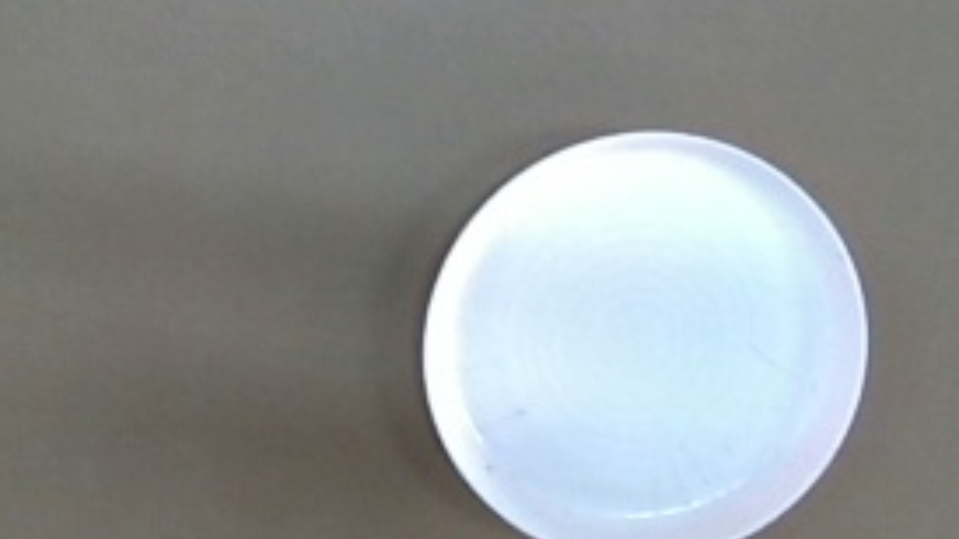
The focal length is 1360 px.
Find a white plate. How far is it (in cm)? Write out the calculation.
Pixel: (642, 348)
Edges: (425, 348), (866, 348)
Size in pixels = 866 - 425 = 441 px
True size ≈ 18.4 cm
Distance from the camera = focal length × true size / size in pixels = 1360 × 18.4 / 441 = 56.7 cm
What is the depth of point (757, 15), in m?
0.564
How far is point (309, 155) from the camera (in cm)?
57.4
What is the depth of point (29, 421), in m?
0.592
